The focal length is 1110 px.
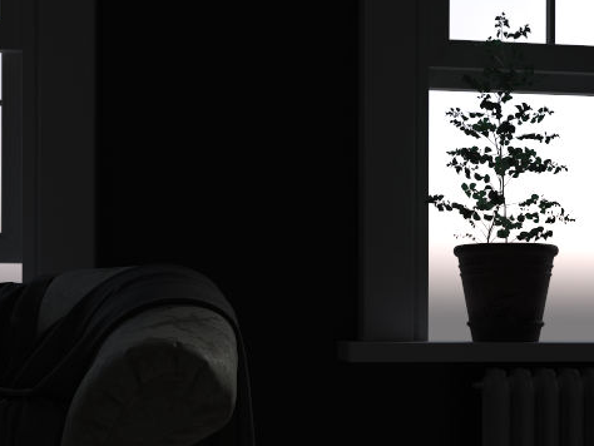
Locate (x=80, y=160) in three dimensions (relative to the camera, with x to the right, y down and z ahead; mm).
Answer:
(-731, -206, 3860)

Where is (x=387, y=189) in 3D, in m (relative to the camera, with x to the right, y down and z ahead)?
(0.32, -0.12, 3.96)

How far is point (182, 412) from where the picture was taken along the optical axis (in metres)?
2.30

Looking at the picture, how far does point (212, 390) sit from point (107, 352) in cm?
28

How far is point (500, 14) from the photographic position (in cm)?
411

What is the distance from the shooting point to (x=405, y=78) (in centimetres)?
400

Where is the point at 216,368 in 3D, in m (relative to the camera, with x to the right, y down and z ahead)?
(-0.17, 0.31, 2.32)

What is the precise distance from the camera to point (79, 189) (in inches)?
152

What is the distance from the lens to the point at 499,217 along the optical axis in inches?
160

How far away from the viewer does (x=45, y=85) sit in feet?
12.7

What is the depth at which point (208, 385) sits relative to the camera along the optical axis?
7.51 ft

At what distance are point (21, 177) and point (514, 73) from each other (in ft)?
5.65

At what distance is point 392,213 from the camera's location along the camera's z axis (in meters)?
3.95

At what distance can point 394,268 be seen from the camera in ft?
12.9

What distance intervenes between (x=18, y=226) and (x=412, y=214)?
1.37 metres

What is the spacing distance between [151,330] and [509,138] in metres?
1.82
